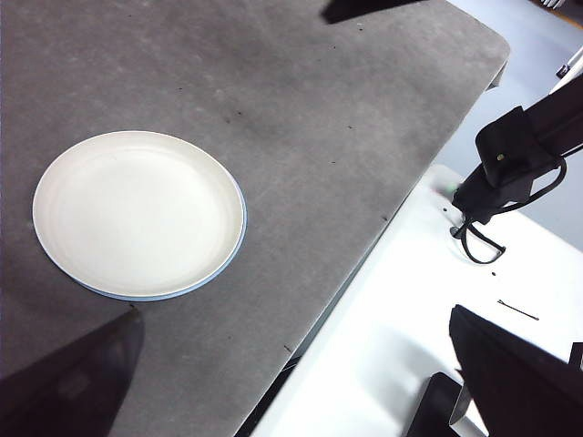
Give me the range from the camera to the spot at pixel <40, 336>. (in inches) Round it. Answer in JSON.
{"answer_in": 15}
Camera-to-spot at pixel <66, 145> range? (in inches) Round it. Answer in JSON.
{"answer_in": 19}
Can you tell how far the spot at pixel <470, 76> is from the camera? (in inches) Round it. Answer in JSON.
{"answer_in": 31}
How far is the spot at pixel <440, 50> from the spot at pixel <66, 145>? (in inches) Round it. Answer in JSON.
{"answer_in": 27}
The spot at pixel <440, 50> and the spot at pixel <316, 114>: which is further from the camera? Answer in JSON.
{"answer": "spot at pixel <440, 50>"}
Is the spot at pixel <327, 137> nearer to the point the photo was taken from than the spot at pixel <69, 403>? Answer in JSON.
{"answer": false}
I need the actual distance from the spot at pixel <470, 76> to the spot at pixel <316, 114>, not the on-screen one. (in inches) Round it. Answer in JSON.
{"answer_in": 14}
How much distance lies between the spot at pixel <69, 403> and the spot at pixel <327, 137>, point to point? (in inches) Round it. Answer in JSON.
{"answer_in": 22}
